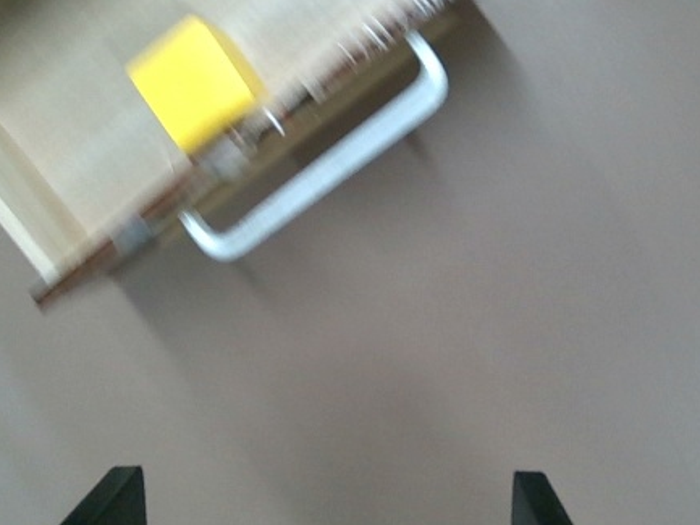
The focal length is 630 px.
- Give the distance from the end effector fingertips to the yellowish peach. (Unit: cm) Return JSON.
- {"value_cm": null}
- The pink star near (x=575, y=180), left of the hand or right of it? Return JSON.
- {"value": null}
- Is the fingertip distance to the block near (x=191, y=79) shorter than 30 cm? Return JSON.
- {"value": true}
